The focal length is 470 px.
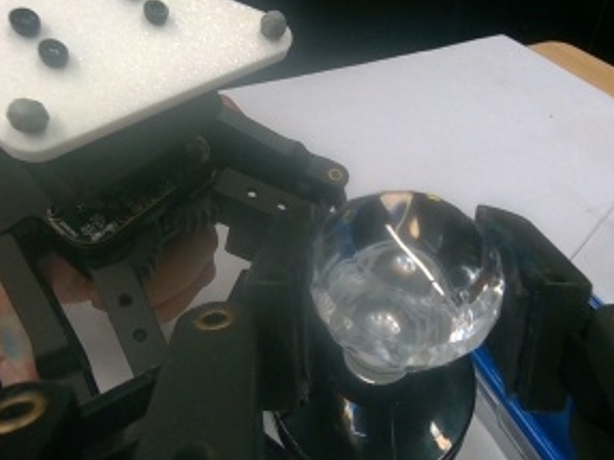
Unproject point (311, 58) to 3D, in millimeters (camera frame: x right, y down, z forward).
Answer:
(13, -388, 1059)

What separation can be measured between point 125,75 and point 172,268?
9.4cm

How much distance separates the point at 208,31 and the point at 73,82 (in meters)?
0.028

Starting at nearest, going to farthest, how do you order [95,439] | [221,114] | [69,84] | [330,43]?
[95,439]
[69,84]
[221,114]
[330,43]

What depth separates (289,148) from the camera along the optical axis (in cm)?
15.4

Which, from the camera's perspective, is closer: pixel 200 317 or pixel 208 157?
pixel 200 317

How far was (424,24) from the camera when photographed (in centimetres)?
119.7

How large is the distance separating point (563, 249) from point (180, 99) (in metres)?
0.273

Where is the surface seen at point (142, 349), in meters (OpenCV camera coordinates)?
(-0.042, 0.031, 0.124)

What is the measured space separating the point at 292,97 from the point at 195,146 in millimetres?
311

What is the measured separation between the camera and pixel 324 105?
426mm

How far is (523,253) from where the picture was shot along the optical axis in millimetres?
77

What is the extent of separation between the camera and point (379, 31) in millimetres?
1138

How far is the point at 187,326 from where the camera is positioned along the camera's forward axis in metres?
0.070

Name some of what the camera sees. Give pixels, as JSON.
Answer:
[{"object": "clear faceted knob", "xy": [403, 281]}]

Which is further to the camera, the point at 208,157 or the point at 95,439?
the point at 208,157

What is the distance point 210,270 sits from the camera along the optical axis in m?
0.195

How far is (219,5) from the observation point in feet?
0.326
